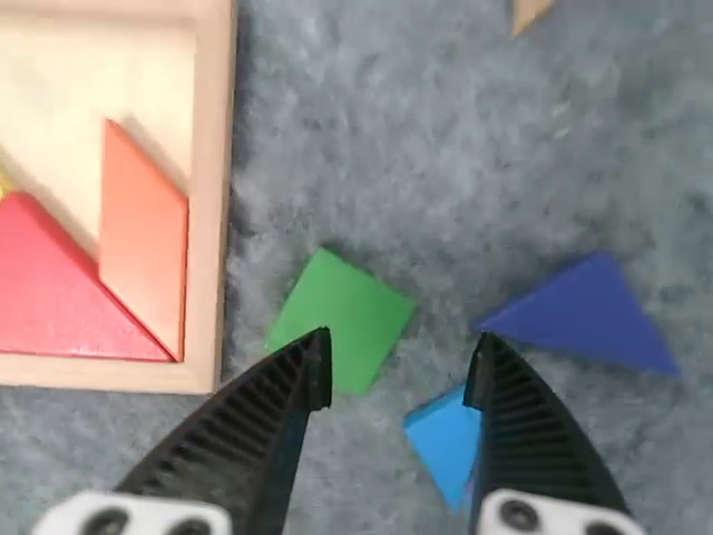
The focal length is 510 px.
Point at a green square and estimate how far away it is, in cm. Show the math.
Position in the image: (340, 318)
Edge pixels: (287, 296), (388, 353)
Apparent size = √((388 − 287)² + (353 − 296)²) = 116 px
Physical size ≈ 3.6 cm
Depth = focal length × physical size / apparent size = 510 × 3.6 / 116 = 15.8 cm
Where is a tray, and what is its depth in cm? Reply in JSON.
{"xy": [213, 213], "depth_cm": 15.0}
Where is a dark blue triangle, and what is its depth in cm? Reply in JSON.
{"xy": [579, 313], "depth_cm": 15.7}
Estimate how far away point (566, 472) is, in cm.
8.3
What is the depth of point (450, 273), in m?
0.165
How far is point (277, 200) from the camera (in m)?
0.159
